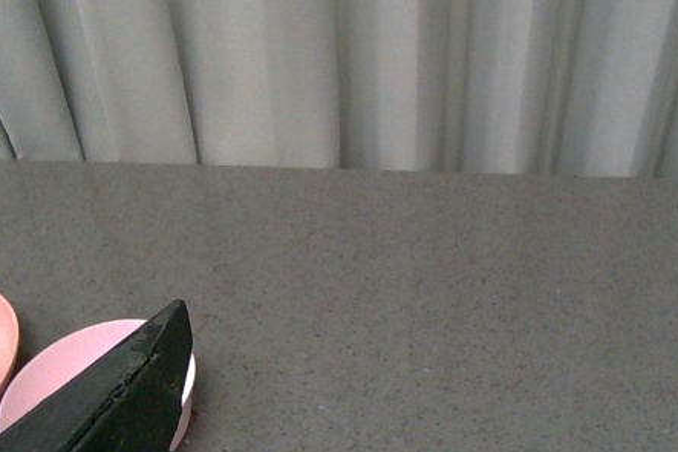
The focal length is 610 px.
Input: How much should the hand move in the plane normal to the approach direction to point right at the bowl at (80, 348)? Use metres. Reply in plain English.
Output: The alignment correction needed for the bowl at (80, 348) in gripper coordinates is 0.225 m to the left and 0.257 m down.
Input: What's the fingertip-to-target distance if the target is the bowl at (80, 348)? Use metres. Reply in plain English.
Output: The bowl at (80, 348) sits 0.419 m from the gripper's fingertips.
